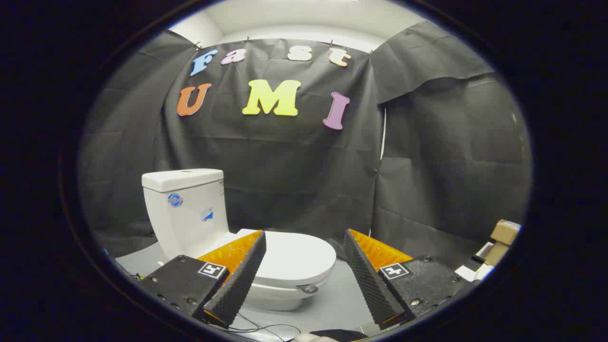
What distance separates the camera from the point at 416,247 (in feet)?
1.837

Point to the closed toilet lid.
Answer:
(294, 259)

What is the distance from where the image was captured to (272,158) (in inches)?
40.72

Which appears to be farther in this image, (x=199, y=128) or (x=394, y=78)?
(x=199, y=128)

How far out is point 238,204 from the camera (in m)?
1.075

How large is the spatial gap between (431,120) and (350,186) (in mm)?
759

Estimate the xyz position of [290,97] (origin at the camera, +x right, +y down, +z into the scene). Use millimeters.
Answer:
(-121, -602, 937)

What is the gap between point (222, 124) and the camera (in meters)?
0.908

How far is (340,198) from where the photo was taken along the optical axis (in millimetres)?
1119

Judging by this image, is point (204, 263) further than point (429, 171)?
No

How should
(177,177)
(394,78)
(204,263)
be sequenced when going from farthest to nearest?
(394,78)
(177,177)
(204,263)

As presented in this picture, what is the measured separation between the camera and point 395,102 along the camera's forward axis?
2.551 feet

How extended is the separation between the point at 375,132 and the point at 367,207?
59.9 cm

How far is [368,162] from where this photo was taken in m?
0.992

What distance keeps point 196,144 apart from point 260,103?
58.0 cm

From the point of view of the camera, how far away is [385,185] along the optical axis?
0.885 metres

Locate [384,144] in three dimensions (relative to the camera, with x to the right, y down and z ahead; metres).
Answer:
(0.507, -0.223, 0.920)

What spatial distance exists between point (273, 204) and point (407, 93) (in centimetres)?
129.3
